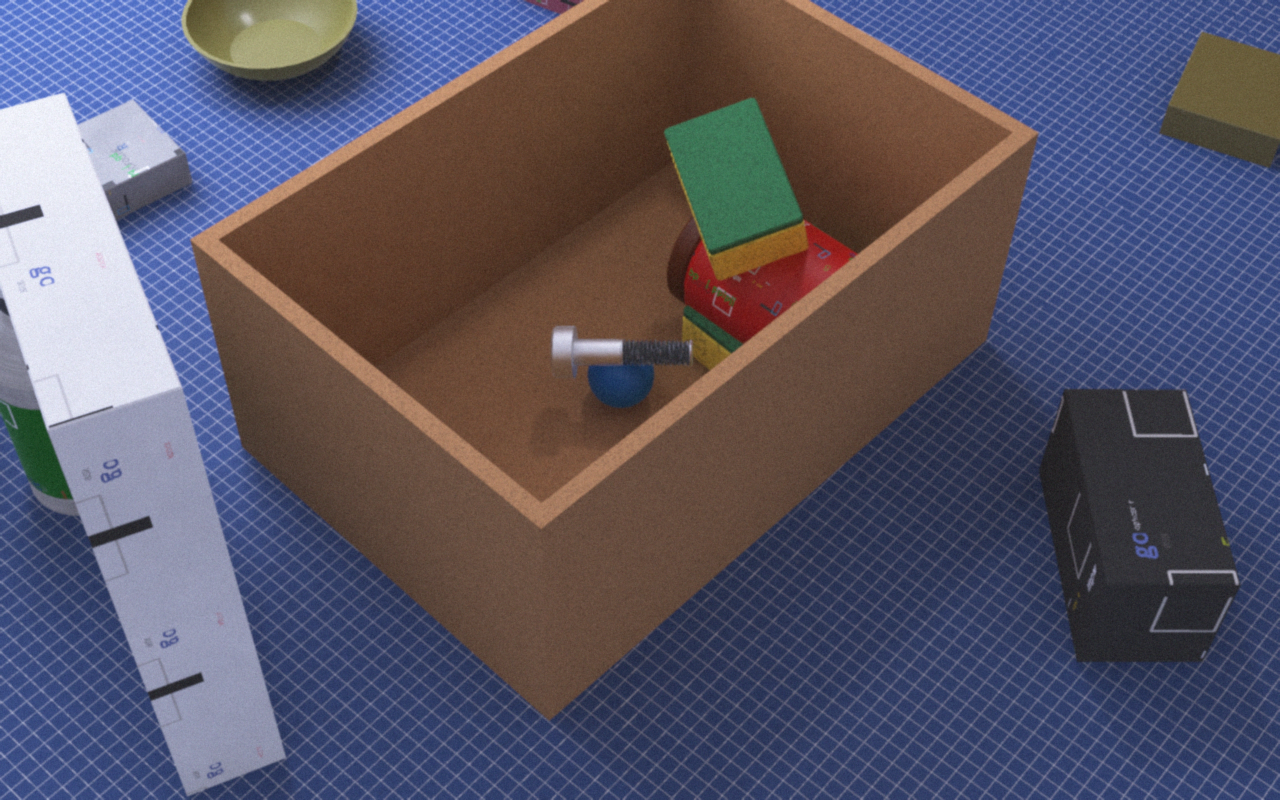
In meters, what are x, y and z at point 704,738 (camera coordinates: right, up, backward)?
(0.034, -0.176, -0.901)

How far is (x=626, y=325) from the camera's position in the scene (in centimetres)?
108.5

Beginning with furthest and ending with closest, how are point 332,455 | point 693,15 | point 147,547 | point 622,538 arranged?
1. point 693,15
2. point 332,455
3. point 622,538
4. point 147,547

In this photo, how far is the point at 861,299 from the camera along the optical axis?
0.903 m

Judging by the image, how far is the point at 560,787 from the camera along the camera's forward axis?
2.893 feet

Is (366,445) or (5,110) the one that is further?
(366,445)

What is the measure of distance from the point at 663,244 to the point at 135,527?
0.499m

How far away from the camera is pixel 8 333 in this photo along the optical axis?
0.896m

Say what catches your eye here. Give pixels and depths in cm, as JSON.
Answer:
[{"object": "sponge", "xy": [737, 189], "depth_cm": 98.2}]

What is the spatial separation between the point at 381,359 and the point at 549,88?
193mm

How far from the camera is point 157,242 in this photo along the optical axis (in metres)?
1.129

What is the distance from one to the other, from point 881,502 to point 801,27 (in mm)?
286

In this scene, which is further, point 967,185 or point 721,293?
point 721,293

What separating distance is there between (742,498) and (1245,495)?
308mm

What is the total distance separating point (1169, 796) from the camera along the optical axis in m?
0.885

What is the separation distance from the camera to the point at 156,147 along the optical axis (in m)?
1.147

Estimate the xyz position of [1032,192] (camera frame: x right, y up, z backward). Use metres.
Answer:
(0.266, 0.141, -1.175)

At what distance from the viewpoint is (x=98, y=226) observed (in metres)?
0.723
